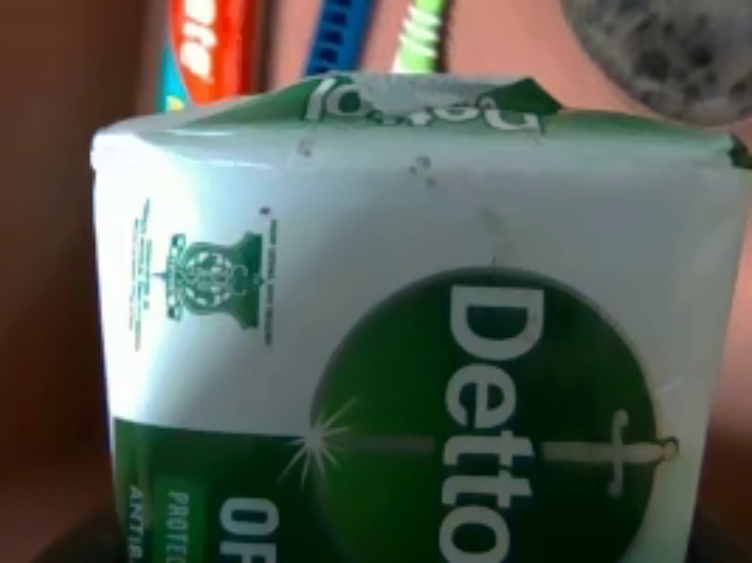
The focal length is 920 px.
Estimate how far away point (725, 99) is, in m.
0.117
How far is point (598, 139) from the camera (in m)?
0.073
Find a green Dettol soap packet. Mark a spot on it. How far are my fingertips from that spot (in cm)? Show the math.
Where the fingertips would meet: pixel (401, 562), depth ≈ 9.5 cm
Green Dettol soap packet: pixel (421, 254), depth ≈ 7.0 cm
Forward = object depth - fingertip depth = 7.0 - 9.5 = -2.5 cm
Right of the fingertips ≈ 0.2 cm
Down from the fingertips ≈ -3.3 cm
Total distance = √(forward² + right² + down²) = √((-2.5)² + 0.2² + (-3.3)²) = 4.1 cm
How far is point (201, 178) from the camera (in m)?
0.071
